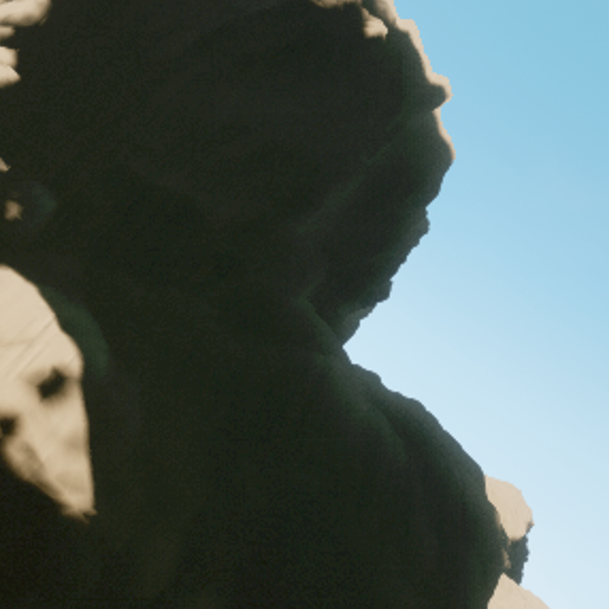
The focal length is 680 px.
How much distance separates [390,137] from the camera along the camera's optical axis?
43827 mm

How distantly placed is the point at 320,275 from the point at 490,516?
17.2 meters

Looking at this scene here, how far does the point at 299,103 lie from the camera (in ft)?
114

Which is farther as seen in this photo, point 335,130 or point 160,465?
point 335,130

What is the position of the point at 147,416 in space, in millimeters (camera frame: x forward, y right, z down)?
(31769, -7056, 4703)

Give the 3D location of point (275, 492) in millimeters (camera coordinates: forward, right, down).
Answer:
(39087, -1652, 9549)

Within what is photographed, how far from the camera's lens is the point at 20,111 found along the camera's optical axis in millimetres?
29535

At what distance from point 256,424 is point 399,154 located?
21.1 meters

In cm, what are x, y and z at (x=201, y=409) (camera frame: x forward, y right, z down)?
(3542, -521, 491)

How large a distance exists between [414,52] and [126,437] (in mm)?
27029

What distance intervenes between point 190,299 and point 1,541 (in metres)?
15.1

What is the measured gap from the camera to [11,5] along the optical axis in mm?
29342

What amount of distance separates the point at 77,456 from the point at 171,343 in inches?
362

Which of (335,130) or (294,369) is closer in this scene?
(335,130)

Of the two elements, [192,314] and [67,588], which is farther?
[192,314]

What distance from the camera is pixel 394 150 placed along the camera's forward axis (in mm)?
46476

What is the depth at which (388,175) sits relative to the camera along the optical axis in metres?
47.1

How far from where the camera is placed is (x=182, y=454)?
109 ft

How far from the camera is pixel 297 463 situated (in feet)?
128

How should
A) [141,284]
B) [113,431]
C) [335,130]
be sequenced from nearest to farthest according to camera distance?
1. [113,431]
2. [141,284]
3. [335,130]

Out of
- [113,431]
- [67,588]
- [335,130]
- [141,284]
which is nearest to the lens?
[67,588]

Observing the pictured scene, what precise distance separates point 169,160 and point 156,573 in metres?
19.5

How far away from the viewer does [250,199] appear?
125 ft
